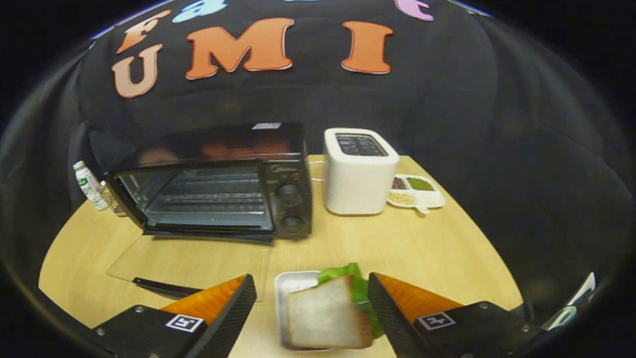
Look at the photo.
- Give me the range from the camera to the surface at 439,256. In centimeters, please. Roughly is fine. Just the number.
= 33
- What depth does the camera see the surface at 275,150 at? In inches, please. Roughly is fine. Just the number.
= 12
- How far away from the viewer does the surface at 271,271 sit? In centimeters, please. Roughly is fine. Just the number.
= 31
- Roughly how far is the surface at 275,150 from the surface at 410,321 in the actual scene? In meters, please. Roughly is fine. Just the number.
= 0.28
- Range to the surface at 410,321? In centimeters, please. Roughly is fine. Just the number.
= 7
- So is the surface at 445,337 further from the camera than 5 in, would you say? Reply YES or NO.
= NO
